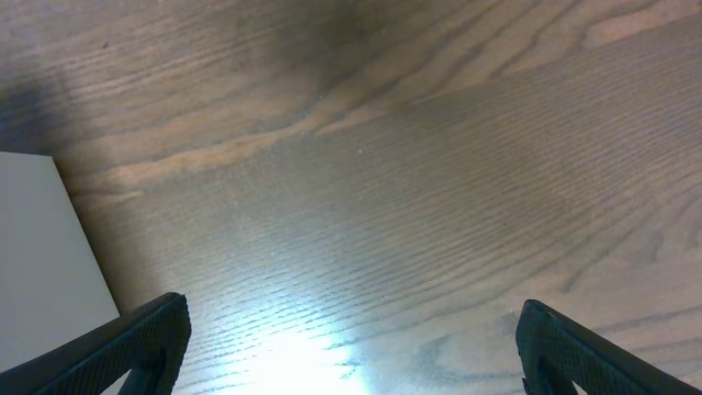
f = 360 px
estimated depth of pixel (433, 359): 28.1 centimetres.
pixel (161, 110) camera depth: 26.8 centimetres.
distance from camera to pixel (294, 31): 27.0 centimetres.
nearest pick (pixel (272, 89), pixel (149, 328)): Pixel (149, 328).
camera depth of pixel (247, 341): 27.5 centimetres.
